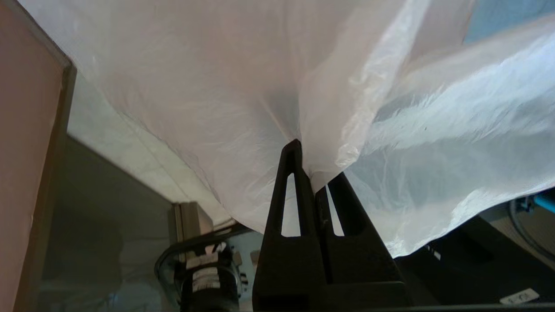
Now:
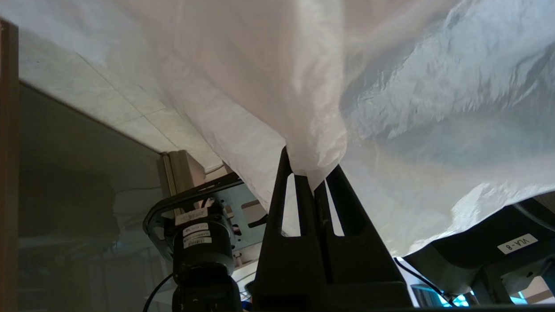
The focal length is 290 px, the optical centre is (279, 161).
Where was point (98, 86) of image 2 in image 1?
[126, 138]
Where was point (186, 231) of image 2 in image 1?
[195, 274]
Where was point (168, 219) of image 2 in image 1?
[179, 263]
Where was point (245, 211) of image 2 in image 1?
[253, 260]
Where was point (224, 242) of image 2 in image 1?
[231, 287]
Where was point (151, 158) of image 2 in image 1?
[162, 208]
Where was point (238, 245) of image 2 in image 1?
[244, 294]
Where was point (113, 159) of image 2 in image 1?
[129, 205]
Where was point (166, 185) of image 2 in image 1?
[174, 235]
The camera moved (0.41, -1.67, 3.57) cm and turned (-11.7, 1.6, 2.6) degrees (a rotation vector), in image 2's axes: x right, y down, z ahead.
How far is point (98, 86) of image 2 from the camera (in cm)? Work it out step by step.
Match in image 1: (126, 138)
Lens distortion: small
Without the rotation = (126, 138) rotated by (11.7, -1.6, -2.6) degrees = (107, 83)
Disparity in x = 107 - 98 = 9 px, too small to triangulate
Estimated depth ≈ 73.0 cm
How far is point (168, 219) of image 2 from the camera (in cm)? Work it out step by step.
Match in image 1: (179, 263)
Lens distortion: small
Without the rotation = (179, 263) rotated by (11.7, -1.6, -2.6) degrees = (178, 205)
Disparity in y = 205 - 219 = -14 px
Pixels from centre = 205 - 161 = 44 px
Depth = (focal length × move down - pixels from centre × move ahead) / disparity = (290 × (-1.67) - 44 × 3.57) / (-14) = (-484.3 - 157.08) / (-14) = -641.38 / (-14) = 45.8 cm
